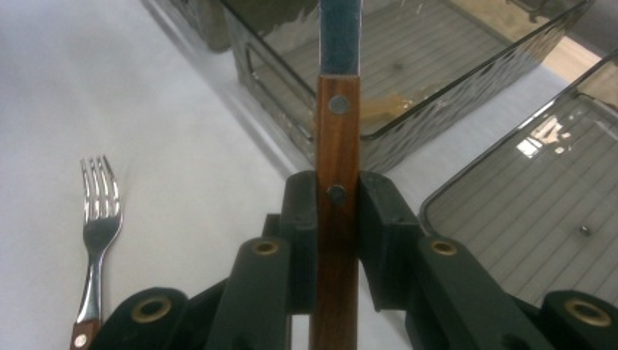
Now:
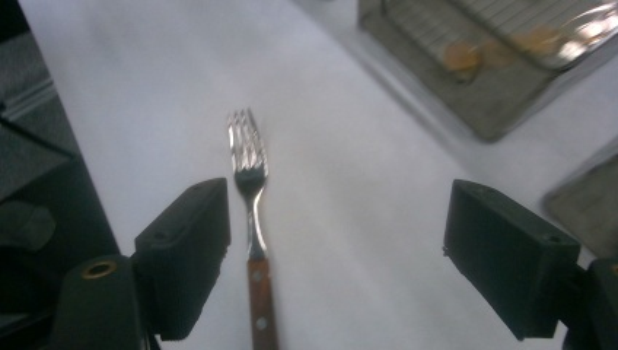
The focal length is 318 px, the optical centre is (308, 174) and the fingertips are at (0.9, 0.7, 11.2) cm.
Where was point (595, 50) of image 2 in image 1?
[401, 121]
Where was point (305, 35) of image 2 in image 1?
[187, 87]
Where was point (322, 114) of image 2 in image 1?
[189, 163]
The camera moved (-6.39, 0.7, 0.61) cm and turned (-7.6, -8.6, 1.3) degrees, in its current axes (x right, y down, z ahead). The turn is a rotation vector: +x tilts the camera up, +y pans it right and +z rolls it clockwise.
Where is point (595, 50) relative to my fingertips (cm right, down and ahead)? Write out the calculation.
Same point in image 1: (401, 121)
Lens distortion: small
Corrected for the turn = (401, 121) rotated by (7.6, 8.6, -1.3) degrees = (458, 69)
Parallax in x = 458 - 595 = -137 px
Pixels from centre = 458 - 308 = 150 px
Depth = (focal length × move right - pixels from centre × move ahead) / parallax = (318 × (-6.39) - 150 × 0.61) / (-137) = (-2032.02 - 91.5) / (-137) = -2123.52 / (-137) = 15.5 cm
Right of the camera = (x - centre x) × depth / focal length = (595 - 308) × 15.5 / 318 = 14.0 cm
Down from the camera = (y - centre y) × depth / focal length = (50 - 174) × 15.5 / 318 = -6.0 cm
From the fingertips = (right, down, depth) - fingertips = (14.0, -6.0, 15.5) - (0.9, 0.7, 11.2) = (13.1, -6.7, 4.3) cm
Would the fingertips close on that exact spot? no
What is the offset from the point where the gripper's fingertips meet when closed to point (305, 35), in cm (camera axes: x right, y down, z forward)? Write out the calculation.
Same point in image 1: (187, 87)
Lens distortion: small
Corrected for the turn = (187, 87) rotated by (7.6, 8.6, -1.3) degrees = (233, 47)
Parallax in x = 233 - 305 = -72 px
Pixels from centre = 233 - 308 = -75 px
Depth = (focal length × move right - pixels from centre × move ahead) / parallax = (318 × (-6.39) - (-75) × 0.61) / (-72) = (-2032.02 - (-45.75)) / (-72) = -1986.27 / (-72) = 27.6 cm
Right of the camera = (x - centre x) × depth / focal length = (305 - 308) × 27.6 / 318 = -0.3 cm
Down from the camera = (y - centre y) × depth / focal length = (35 - 174) × 27.6 / 318 = -12.1 cm
From the fingertips = (right, down, depth) - fingertips = (-0.3, -12.1, 27.6) - (0.9, 0.7, 11.2) = (-1.2, -12.8, 16.4) cm
Would the fingertips close on that exact spot? no
